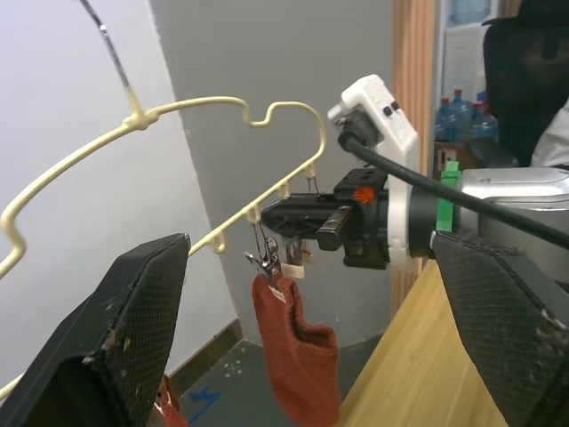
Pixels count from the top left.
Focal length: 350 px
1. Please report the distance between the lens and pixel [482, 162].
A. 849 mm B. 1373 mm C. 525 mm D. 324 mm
A
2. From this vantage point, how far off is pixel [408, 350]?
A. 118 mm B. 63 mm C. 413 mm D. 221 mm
C
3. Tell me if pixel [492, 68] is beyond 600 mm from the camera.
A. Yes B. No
A
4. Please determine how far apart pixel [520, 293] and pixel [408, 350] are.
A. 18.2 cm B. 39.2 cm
B
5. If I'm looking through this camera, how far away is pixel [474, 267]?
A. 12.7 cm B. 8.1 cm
B
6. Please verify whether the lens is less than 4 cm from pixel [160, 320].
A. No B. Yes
A
